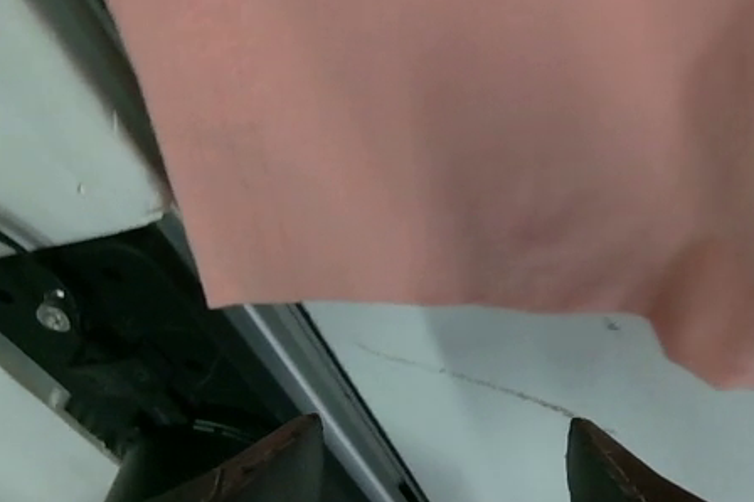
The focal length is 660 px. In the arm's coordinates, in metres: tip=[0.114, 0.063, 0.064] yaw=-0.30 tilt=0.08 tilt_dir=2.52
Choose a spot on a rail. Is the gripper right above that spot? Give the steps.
Rail: at (361, 435)
Where the gripper would land: (464, 263)
Offset right in the image ≈ -0.042 m
Offset up in the image ≈ -0.096 m
Image right, in the arm's axes = (cos(yaw), sin(yaw)) = (cos(-0.30), sin(-0.30)) = (0.955, -0.296)
Image up, in the arm's axes = (-sin(yaw), cos(yaw)) = (0.296, 0.955)
Move = offset right × image right + offset up × image up = -0.042 × (0.955, -0.296) + (-0.096) × (0.296, 0.955) = (-0.069, -0.079) m
New position = tip + move = (0.114, 0.063) + (-0.069, -0.079) = (0.045, -0.016) m
Length of the move = √((-0.069)² + (-0.079)²) = 0.105 m
Lined up (within 0.02 m)? 0.105 ≥ 0.02, so no
